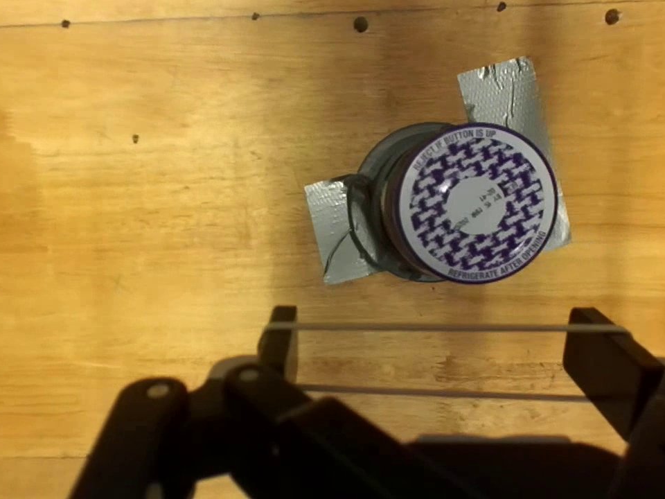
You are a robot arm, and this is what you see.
**If you stretched a string from the spot at pixel (83, 242) straight to the spot at pixel (16, 169), how long would it be?**
~2.7 in

**Which of the spot at pixel (162, 420) and the spot at pixel (661, 473) is the camera farther from?**
the spot at pixel (162, 420)

**What distance is the spot at pixel (83, 242) from the camera at?**
~14.0 in

**What's the z-distance of the spot at pixel (105, 156) from the camera?**
~13.7 in

**Report the point-to-point distance between the spot at pixel (661, 473) and the spot at pixel (146, 319).**
~13.1 in

**What depth would a depth sensor at the camera report for the spot at pixel (146, 319)?**
~14.1 in

**What's the range from the camera to the spot at pixel (338, 216)?**
~13.5 in

**Can you estimate how far the spot at pixel (105, 156) is from the spot at pixel (338, 216)?**
~6.5 in

